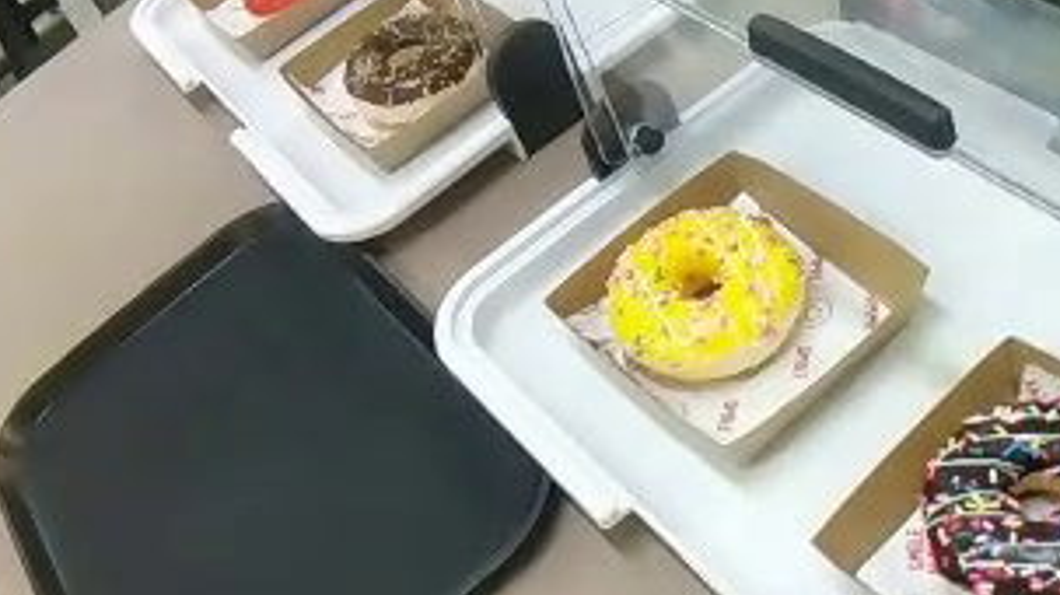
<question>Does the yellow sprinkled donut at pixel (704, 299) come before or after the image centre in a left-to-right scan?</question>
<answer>after</answer>
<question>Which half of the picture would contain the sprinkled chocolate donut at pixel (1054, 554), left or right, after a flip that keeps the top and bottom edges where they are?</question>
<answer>left</answer>
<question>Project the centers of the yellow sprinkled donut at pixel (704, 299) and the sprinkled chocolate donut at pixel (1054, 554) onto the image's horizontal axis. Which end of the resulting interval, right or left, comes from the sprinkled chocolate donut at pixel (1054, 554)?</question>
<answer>right</answer>
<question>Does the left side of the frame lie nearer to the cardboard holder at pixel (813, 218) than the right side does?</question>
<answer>no</answer>
